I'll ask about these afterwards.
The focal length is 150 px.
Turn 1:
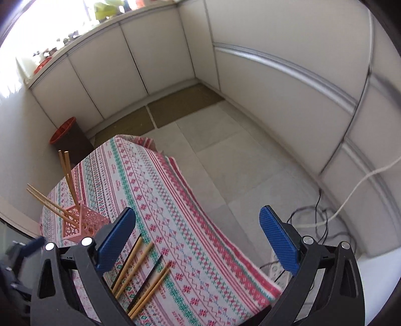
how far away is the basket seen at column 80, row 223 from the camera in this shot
approximately 21 cm
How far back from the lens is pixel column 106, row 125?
approximately 108 cm
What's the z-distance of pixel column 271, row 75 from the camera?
approximately 44 cm
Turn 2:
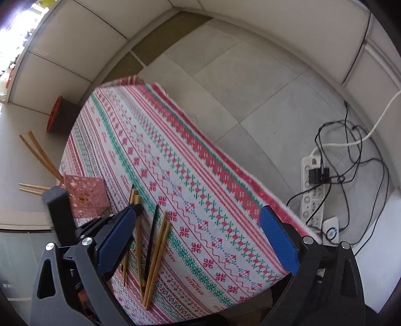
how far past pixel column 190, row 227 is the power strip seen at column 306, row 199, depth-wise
approximately 13 cm
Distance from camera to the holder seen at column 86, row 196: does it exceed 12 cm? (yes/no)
yes
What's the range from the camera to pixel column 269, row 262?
approximately 15 cm
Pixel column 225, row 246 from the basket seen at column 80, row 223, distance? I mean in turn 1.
approximately 28 cm
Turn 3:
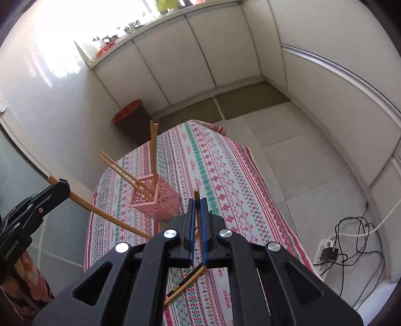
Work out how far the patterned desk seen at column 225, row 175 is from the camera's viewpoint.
approximately 38 cm
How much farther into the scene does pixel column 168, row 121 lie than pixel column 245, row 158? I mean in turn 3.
approximately 82 cm
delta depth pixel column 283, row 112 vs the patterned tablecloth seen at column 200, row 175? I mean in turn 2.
approximately 20 cm
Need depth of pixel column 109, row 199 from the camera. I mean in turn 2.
approximately 28 cm
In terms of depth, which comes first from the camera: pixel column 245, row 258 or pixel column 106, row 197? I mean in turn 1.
pixel column 245, row 258
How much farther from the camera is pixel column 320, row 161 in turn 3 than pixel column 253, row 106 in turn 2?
9 cm
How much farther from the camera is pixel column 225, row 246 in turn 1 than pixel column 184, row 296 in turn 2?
7 cm
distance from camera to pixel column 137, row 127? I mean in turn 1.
approximately 98 cm
